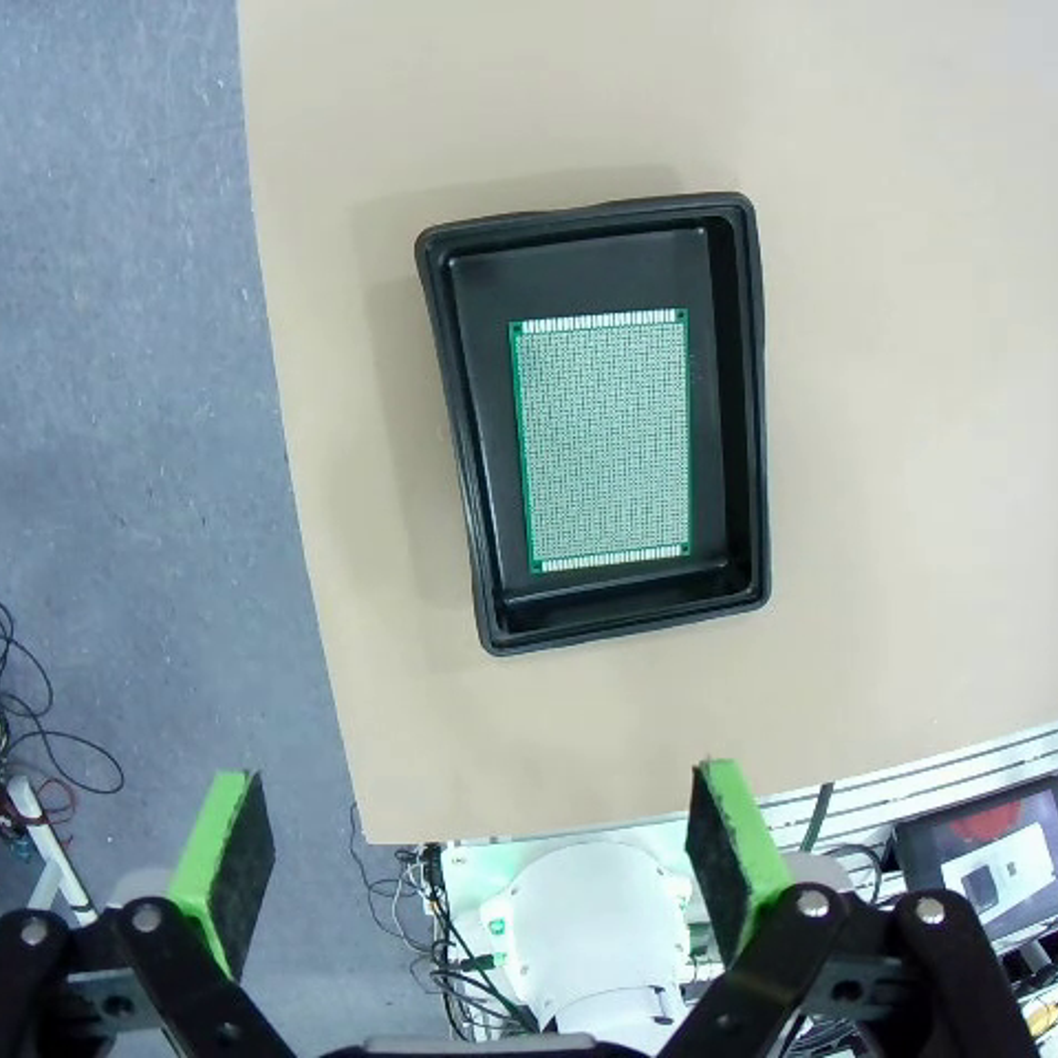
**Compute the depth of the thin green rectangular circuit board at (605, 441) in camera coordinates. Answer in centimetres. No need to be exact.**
about 36 cm

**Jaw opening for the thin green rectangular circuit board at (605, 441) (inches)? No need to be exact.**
about 3 in

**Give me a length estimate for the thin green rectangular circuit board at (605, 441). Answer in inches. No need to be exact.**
about 5 in

